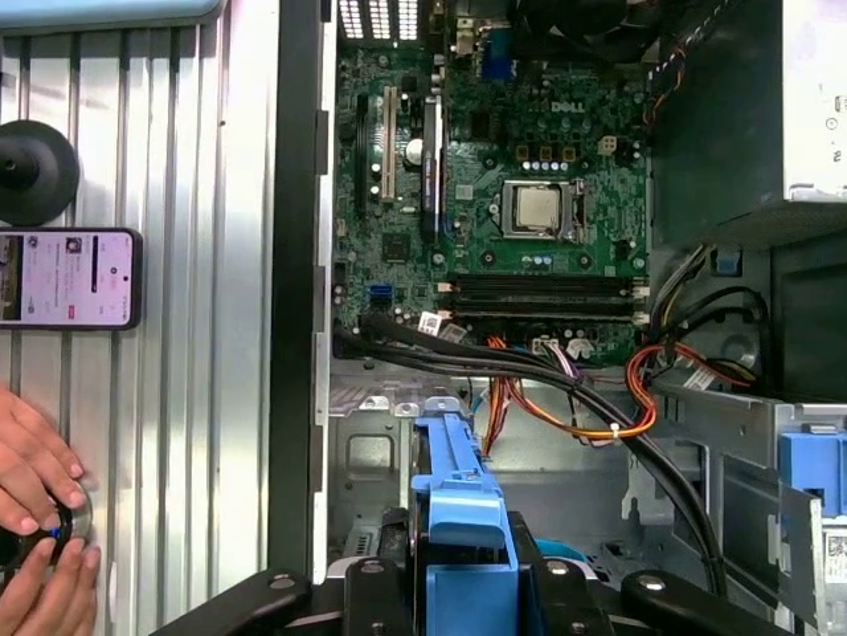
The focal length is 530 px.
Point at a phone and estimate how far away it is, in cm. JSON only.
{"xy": [72, 278], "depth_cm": 39.9}
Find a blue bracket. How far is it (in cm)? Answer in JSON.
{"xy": [471, 596], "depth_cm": 11.5}
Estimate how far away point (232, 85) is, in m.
0.42
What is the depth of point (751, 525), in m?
0.28
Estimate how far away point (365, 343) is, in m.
0.35
